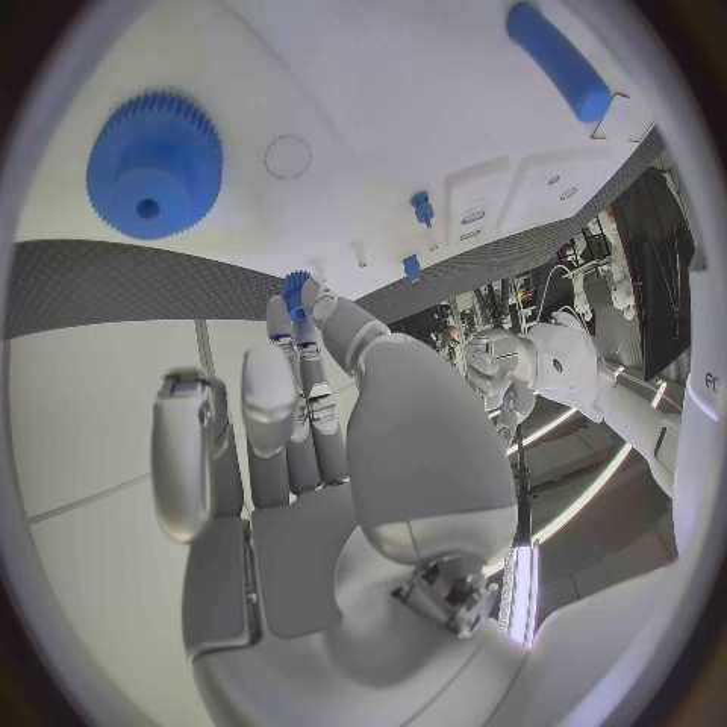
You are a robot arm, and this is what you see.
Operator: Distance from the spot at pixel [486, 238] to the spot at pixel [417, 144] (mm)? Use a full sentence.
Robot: Measured point to point, the spot at pixel [417, 144] and the spot at pixel [486, 238] are 203 mm apart.
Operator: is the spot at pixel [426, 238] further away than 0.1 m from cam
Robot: yes
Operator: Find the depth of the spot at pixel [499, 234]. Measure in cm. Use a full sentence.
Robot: The distance from the camera to the spot at pixel [499, 234] is 22 cm.
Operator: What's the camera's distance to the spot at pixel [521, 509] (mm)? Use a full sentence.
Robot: Looking through the camera, the spot at pixel [521, 509] is about 480 mm away.
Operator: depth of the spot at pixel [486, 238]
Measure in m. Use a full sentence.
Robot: The spot at pixel [486, 238] is at a depth of 0.23 m.
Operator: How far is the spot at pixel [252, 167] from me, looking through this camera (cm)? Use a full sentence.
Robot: In this image, the depth of the spot at pixel [252, 167] is roughly 8 cm.
